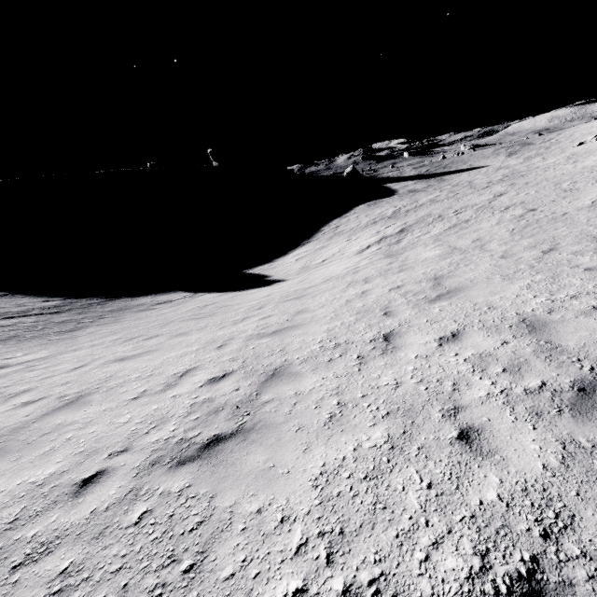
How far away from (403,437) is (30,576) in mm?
3417

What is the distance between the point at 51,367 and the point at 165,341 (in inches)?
123

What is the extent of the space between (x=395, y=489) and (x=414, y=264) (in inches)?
394

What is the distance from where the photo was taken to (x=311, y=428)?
3.56 metres

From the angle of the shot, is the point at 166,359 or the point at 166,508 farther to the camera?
the point at 166,359

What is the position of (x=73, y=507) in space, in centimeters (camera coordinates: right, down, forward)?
(-233, 216, 308)

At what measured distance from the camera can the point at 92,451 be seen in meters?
4.02

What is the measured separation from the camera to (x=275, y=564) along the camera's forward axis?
2.16m

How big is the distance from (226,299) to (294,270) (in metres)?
6.49

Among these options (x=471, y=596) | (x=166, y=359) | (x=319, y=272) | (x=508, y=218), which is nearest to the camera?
(x=471, y=596)

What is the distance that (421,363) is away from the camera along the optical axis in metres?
4.34

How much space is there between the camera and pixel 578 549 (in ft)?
5.93

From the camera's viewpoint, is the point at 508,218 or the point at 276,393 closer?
the point at 276,393

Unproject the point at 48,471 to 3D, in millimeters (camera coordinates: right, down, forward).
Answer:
(-3184, 2200, 3795)

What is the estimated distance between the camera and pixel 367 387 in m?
4.10

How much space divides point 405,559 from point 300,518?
2.79 feet

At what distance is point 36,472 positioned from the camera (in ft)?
12.6

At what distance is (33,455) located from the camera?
14.0 feet

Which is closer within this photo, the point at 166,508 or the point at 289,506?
the point at 289,506

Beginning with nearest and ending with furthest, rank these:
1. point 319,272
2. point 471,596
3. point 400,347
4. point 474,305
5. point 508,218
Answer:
1. point 471,596
2. point 400,347
3. point 474,305
4. point 508,218
5. point 319,272

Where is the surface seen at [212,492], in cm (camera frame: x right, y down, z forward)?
(-85, 191, 294)

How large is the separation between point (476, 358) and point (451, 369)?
419mm

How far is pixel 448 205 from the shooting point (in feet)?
79.3
